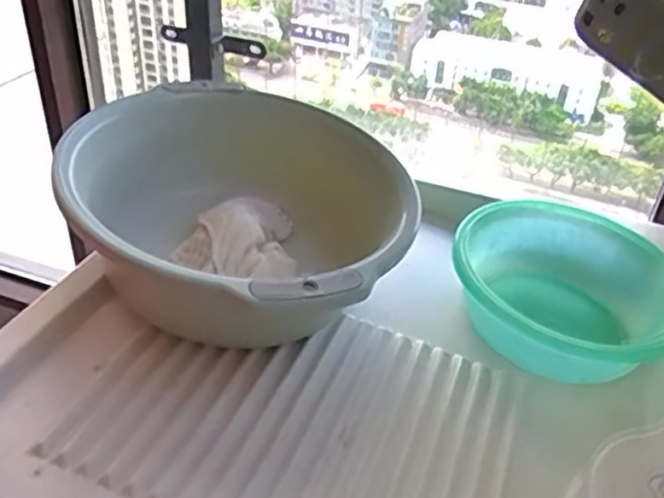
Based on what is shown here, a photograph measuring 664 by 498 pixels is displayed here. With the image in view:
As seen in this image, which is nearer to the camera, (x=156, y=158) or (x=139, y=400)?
(x=139, y=400)

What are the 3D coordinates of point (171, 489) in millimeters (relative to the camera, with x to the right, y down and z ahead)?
(-114, 172, 483)

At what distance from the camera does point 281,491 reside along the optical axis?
49.5 centimetres

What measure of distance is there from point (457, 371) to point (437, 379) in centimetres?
2.2

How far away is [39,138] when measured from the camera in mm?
1030

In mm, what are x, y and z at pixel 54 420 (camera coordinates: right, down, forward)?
(-213, 132, 520)

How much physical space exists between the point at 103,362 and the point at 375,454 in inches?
9.36

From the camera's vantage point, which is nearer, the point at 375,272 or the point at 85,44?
the point at 375,272

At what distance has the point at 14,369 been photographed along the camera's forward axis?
549 millimetres

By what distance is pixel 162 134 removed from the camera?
0.699 m

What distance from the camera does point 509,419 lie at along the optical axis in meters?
0.567

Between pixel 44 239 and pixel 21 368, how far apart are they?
0.664 m

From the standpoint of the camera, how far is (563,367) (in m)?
0.578

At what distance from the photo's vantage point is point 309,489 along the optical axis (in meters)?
0.500

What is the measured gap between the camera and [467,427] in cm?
56.4

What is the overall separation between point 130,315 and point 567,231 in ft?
1.505

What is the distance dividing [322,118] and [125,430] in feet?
1.227

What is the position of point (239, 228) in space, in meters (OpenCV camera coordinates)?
(-0.083, -0.019, 0.604)

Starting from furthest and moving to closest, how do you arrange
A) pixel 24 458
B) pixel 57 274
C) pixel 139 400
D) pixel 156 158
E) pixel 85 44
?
pixel 57 274
pixel 85 44
pixel 156 158
pixel 139 400
pixel 24 458

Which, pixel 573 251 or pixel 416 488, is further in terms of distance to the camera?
pixel 573 251

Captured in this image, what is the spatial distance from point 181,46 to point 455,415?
736 millimetres

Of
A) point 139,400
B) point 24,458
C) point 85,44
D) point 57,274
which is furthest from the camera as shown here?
point 57,274

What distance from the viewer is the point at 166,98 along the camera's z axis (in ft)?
2.242
